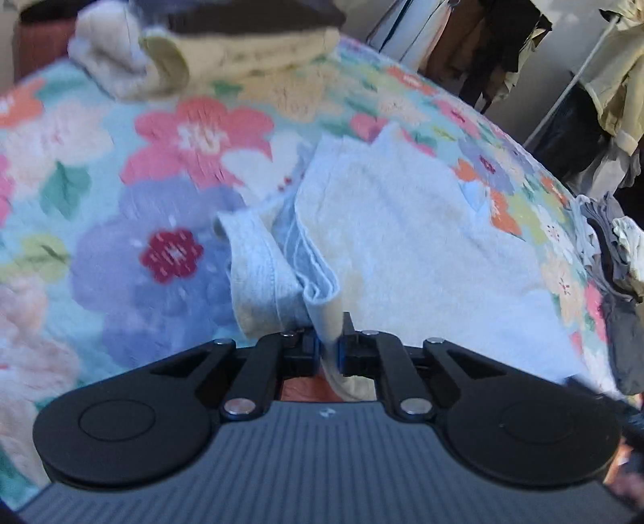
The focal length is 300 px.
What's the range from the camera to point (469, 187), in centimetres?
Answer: 40.8 centimetres.
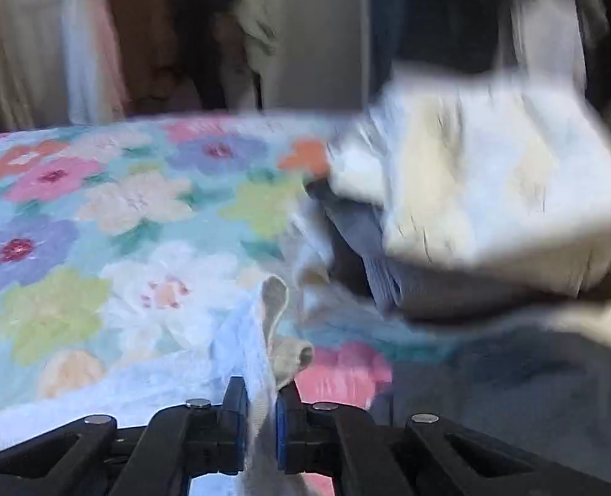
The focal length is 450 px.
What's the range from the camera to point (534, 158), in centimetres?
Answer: 25.6 centimetres.
